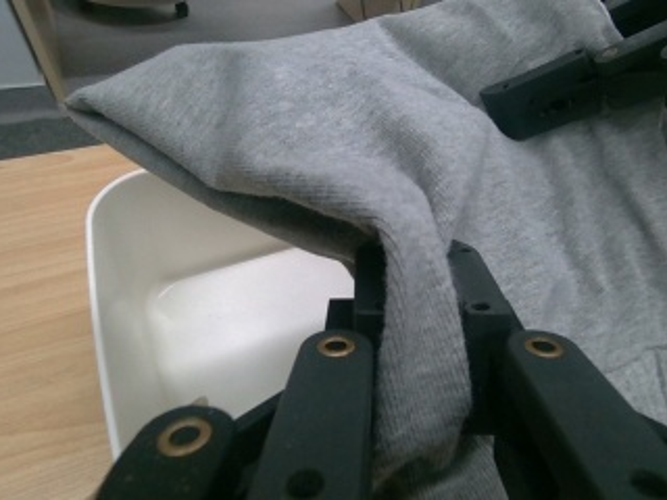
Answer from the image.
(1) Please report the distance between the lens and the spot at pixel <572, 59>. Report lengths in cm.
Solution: 15
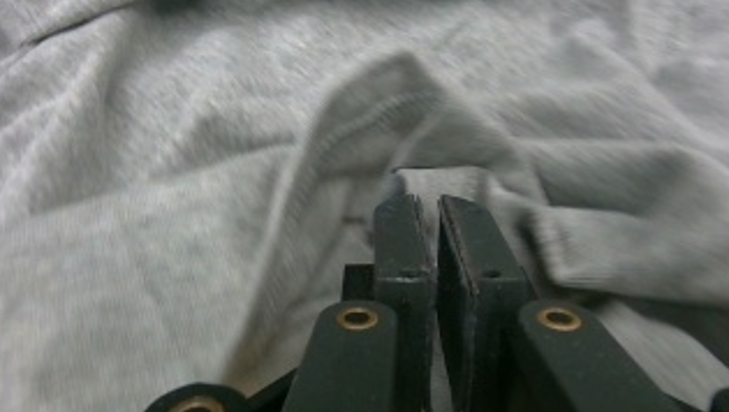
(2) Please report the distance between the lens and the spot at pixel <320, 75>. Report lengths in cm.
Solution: 16
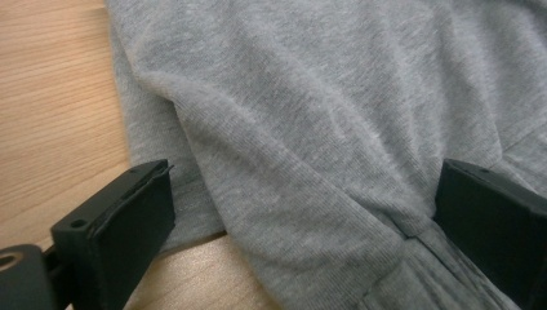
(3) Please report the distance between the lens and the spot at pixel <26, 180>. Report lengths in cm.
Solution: 10
